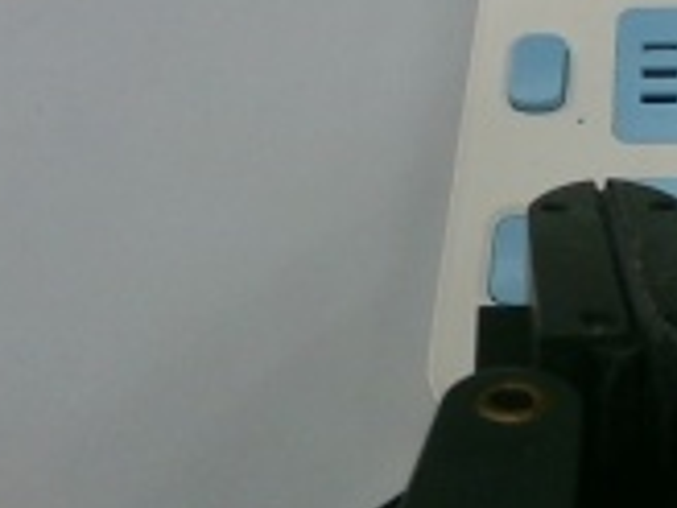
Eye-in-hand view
- 100 mm — is the point at column 146, row 154 closer than that to the camera? Return a boolean.
- False
- Is the gap between the camera and the point at column 381, row 448 smaller than 300 mm? Return a boolean.
- True
- How far is the point at column 390, row 274 from the point at column 311, row 477? Roughly is fine.
- Approx. 46 mm.
- The point at column 464, row 353 nearer to the lens than the point at column 311, row 477? Return a boolean.
- True
- what depth is the point at column 390, row 274 at
Roughly is fine.
- Approx. 206 mm.
- Give the 3D distance separating the point at column 464, row 353 and the point at column 476, row 472. Roughly is fine.
- Approx. 99 mm.
- Compared with the point at column 154, row 163, is the point at column 476, row 472 farther from the camera? Return a boolean.
- False
- Tell me the distance between the point at column 154, row 163 and the point at column 381, row 448. Roughly is fine.
- Approx. 99 mm.
